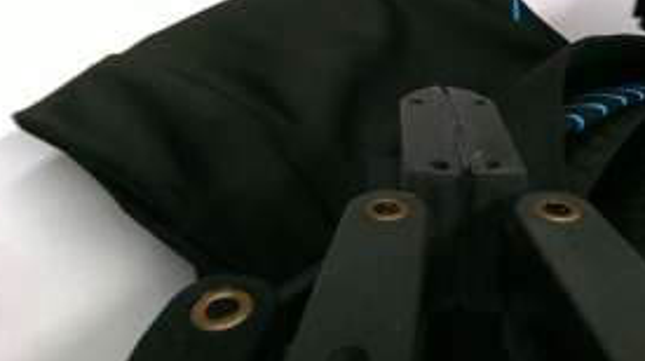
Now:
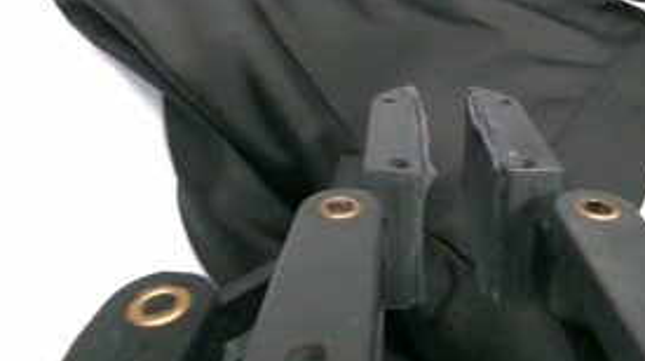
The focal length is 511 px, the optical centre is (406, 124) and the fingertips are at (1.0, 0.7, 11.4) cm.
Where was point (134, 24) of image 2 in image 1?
[146, 185]
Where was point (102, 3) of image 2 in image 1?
[114, 169]
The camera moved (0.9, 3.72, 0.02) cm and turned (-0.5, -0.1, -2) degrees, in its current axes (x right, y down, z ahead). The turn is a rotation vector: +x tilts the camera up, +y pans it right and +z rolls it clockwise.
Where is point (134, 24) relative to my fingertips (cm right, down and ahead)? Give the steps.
Same point in image 1: (146, 185)
Lens distortion: small
Without the rotation = (146, 185) rotated by (0.5, 0.1, 2) degrees = (145, 171)
Disparity in y = 171 - 24 = 147 px
Pixels from centre = 171 - 124 = 47 px
Depth = (focal length · move down - pixels from centre · move ahead) / disparity = (511 · 3.72 - 47 · 0.02) / 147 = (1900.92 - 0.94) / 147 = 1899.98 / 147 = 12.9 cm
Right of the camera = (x - centre x) · depth / focal length = (134 - 406) · 12.9 / 511 = -6.9 cm
Down from the camera = (y - centre y) · depth / focal length = (24 - 124) · 12.9 / 511 = -2.5 cm
From the fingertips = (right, down, depth) - fingertips = (-6.9, -2.5, 12.9) - (1.0, 0.7, 11.4) = (-7.9, -3.2, 1.5) cm
Between the fingers? no
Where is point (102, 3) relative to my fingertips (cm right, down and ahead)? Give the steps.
Same point in image 1: (114, 169)
Lens distortion: small
Without the rotation = (114, 169) rotated by (0.5, 0.1, 2) degrees = (114, 154)
Disparity in y = 154 - 3 = 151 px
Pixels from centre = 154 - 124 = 30 px
Depth = (focal length · move down - pixels from centre · move ahead) / disparity = (511 · 3.72 - 30 · 0.02) / 151 = (1900.92 - 0.6) / 151 = 1900.32 / 151 = 12.6 cm
Right of the camera = (x - centre x) · depth / focal length = (102 - 406) · 12.6 / 511 = -7.5 cm
Down from the camera = (y - centre y) · depth / focal length = (3 - 124) · 12.6 / 511 = -3.0 cm
From the fingertips = (right, down, depth) - fingertips = (-7.5, -3.0, 12.6) - (1.0, 0.7, 11.4) = (-8.5, -3.7, 1.2) cm
Between the fingers? no
